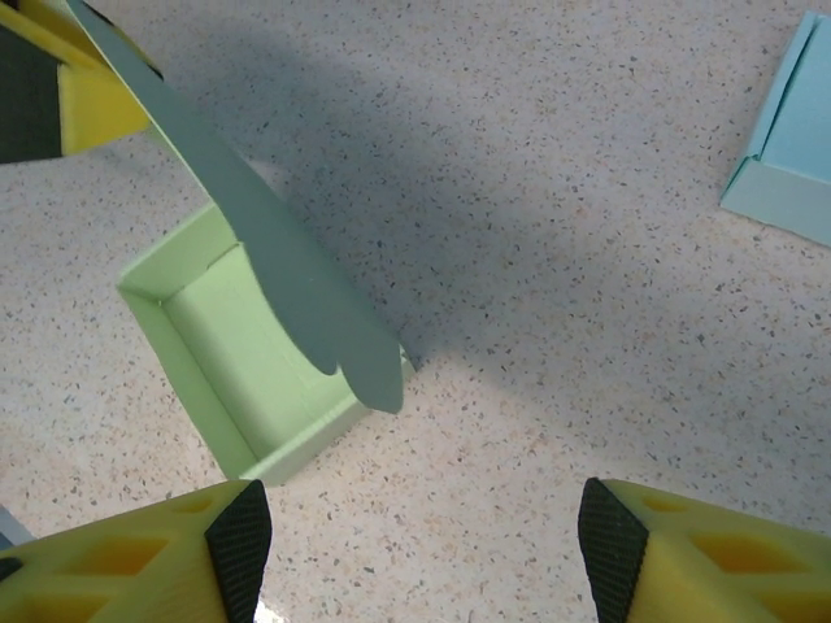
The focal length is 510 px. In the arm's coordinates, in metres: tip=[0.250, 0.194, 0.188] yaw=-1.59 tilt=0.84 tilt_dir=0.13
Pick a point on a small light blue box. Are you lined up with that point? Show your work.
Small light blue box: pixel (781, 181)
Spot straight below the gripper: (480, 508)
Error right in the picture ≈ 0.159 m
Error up in the picture ≈ 0.152 m
Picture right, in the arm's axes = (cos(yaw), sin(yaw)) = (cos(-1.59), sin(-1.59)) = (-0.019, -1.000)
Picture up, in the arm's axes = (-sin(yaw), cos(yaw)) = (1.000, -0.019)
Move = error right × picture right + error up × picture up = 0.159 × (-0.019, -1.000) + 0.152 × (1.000, -0.019) = (0.149, -0.162) m
Target = tip + move = (0.250, 0.194) + (0.149, -0.162) = (0.399, 0.032) m
Distance to move = √(0.149² + (-0.162)²) = 0.220 m
Lined up (within 0.02 m)? 0.220 ≥ 0.02, so no
